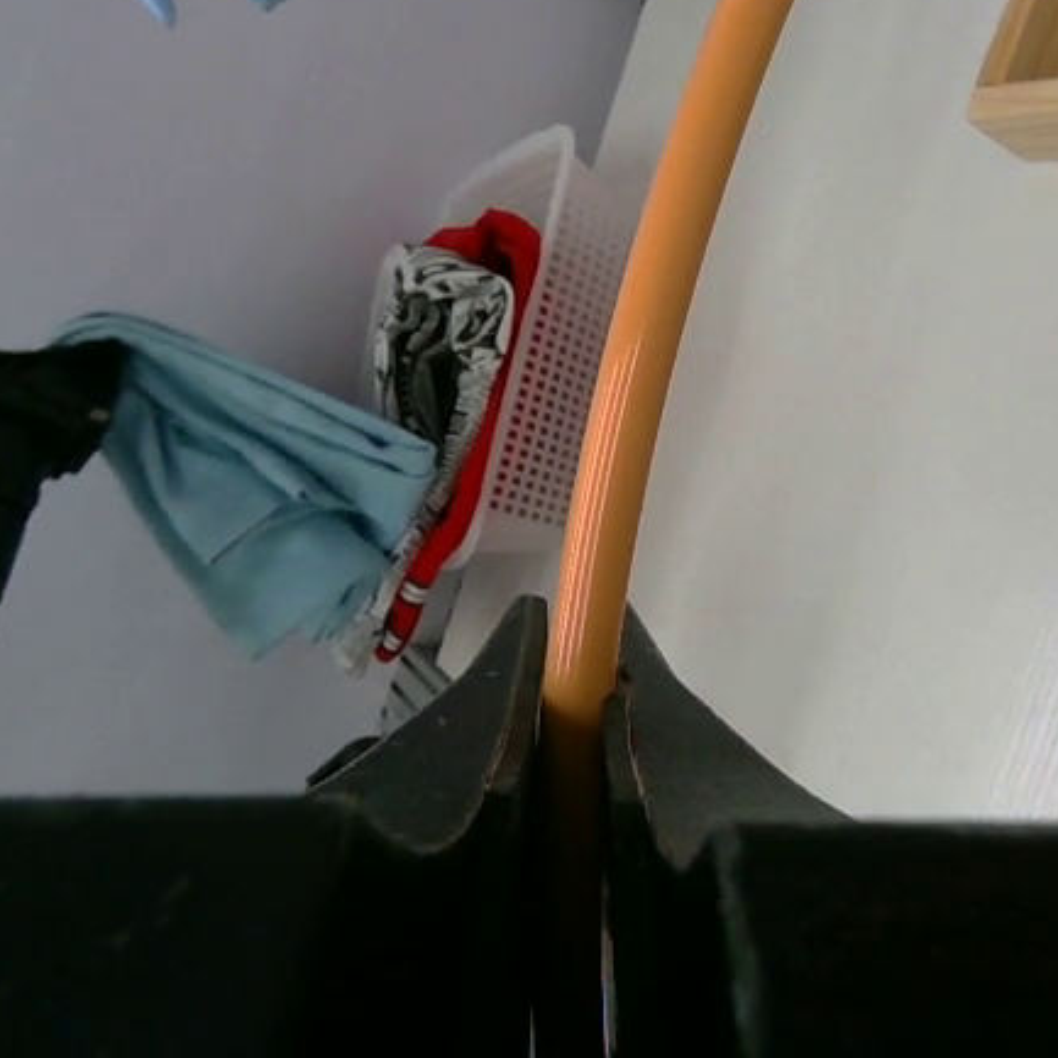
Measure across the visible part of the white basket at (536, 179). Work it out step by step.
Actual size: about 32.0 cm
Edge pixels: (537, 135), (543, 548)
Size in pixels = sqrt((543 - 537)^2 + (548 - 135)^2) = 413 px
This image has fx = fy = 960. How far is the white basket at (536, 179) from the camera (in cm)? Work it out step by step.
Distance from the camera = focal length * actual size / size in pixels = 960 * 32.0 / 413 = 74.4 cm
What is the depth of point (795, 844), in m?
0.034
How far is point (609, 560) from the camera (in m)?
0.099
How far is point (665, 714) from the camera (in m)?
0.095
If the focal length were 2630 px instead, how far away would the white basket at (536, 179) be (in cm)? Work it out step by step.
Distance from the camera = focal length * actual size / size in pixels = 2630 * 32.0 / 413 = 203.8 cm
